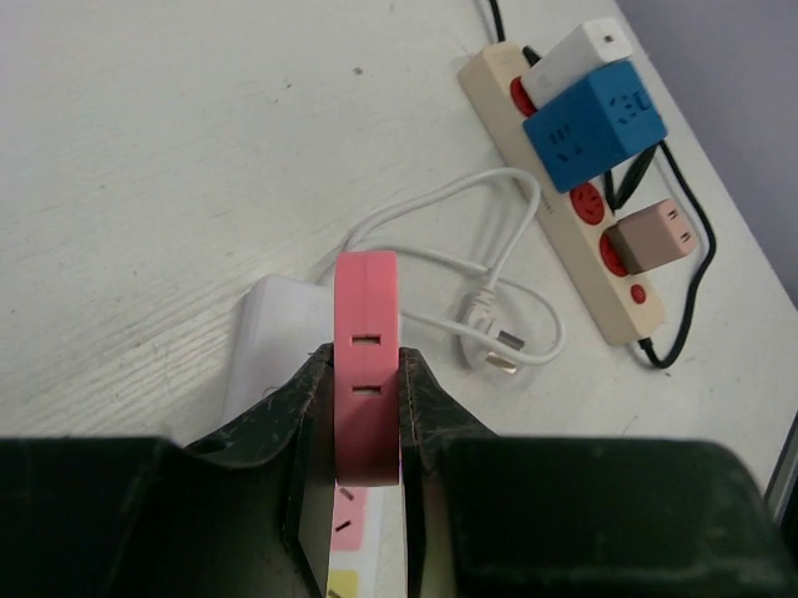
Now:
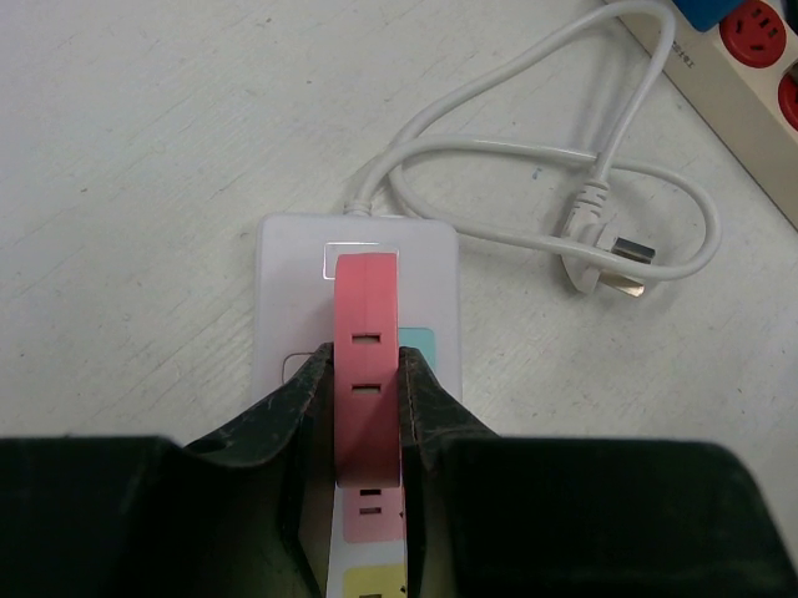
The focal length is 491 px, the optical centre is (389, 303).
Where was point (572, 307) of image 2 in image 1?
[466, 377]
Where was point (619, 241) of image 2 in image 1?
[501, 333]
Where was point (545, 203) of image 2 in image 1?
[450, 299]
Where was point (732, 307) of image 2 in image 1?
[569, 389]
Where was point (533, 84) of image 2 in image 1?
[446, 213]
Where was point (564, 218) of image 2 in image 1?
[463, 312]
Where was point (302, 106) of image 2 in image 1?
[281, 199]
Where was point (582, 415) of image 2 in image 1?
hidden
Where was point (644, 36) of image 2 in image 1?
[518, 194]
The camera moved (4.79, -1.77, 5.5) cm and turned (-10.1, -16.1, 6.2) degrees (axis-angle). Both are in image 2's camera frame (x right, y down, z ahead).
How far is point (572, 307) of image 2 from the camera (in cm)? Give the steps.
Same point in image 1: (466, 377)
Lens distortion: small
With the camera's turn undone = (466, 377) rotated by (10.1, 16.1, -6.2) degrees = (620, 275)
Shift in x = 620 - 572 = 48 px
Pixels from centre = 620 - 389 = 231 px
Depth = (focal length × move right - pixels from centre × move ahead) / shift = (491 × 4.79 - 231 × 5.5) / 48 = (2351.89 - 1270.5) / 48 = 1081.39 / 48 = 22.5 cm
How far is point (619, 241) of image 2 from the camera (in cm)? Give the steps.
Same point in image 1: (501, 333)
Lens distortion: small
With the camera's turn undone = (501, 333) rotated by (10.1, 16.1, -6.2) degrees = (660, 222)
Shift in x = 660 - 619 = 41 px
Pixels from centre = 660 - 389 = 271 px
Depth = (focal length × move right - pixels from centre × move ahead) / shift = (491 × 4.79 - 271 × 5.5) / 41 = (2351.89 - 1490.5) / 41 = 861.39 / 41 = 21.0 cm
